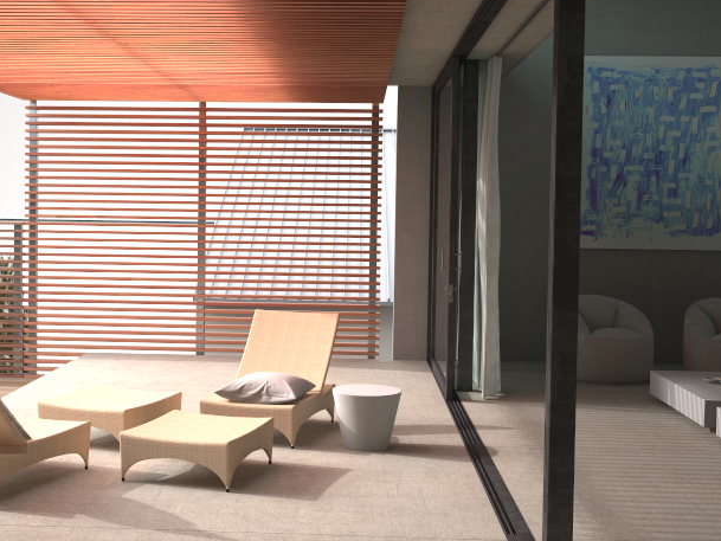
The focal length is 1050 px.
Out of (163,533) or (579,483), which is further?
(579,483)

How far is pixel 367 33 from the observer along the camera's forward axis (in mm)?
6800

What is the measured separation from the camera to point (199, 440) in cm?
601

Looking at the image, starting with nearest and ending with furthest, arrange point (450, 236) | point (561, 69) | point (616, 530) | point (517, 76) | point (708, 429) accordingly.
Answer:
point (561, 69) < point (616, 530) < point (708, 429) < point (450, 236) < point (517, 76)

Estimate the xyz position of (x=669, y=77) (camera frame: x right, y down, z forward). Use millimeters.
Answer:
(3270, -2051, 11254)

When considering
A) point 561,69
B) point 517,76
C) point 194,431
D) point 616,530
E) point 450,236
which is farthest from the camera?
point 517,76

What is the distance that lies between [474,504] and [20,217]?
52.9 ft

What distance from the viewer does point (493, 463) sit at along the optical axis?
22.2 feet

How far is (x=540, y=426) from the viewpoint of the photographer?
798 centimetres

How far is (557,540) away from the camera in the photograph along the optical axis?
506 centimetres

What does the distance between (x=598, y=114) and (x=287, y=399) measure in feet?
18.8

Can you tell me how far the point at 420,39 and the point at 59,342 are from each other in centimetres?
969

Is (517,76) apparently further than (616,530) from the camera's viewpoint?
Yes

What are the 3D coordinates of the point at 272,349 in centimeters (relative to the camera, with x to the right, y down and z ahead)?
(-68, 61, 803)

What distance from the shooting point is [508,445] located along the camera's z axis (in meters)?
7.31

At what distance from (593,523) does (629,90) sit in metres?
6.78

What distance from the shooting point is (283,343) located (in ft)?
26.4

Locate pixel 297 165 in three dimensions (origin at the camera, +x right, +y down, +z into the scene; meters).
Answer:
(-0.69, -1.15, 11.39)

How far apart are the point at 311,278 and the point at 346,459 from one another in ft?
26.4

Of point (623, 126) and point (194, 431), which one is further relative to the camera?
point (623, 126)

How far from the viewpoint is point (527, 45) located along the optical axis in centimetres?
847

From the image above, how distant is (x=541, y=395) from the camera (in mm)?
9311

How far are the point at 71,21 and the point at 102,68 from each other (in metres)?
2.16
